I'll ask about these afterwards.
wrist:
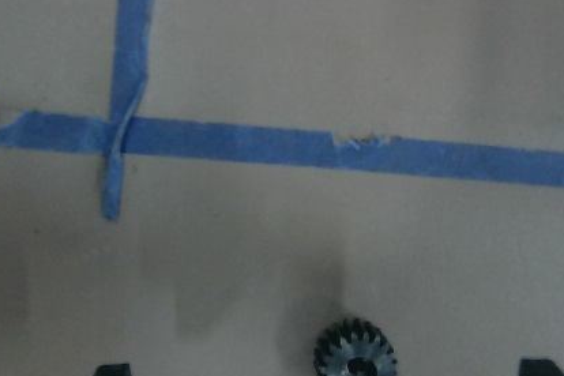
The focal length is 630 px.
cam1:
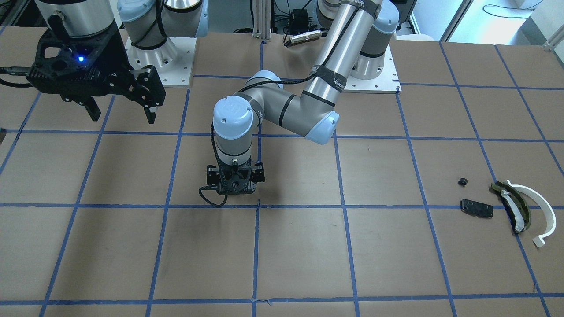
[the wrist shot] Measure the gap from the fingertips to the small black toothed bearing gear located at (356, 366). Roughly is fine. 1 centimetre from the fingertips.
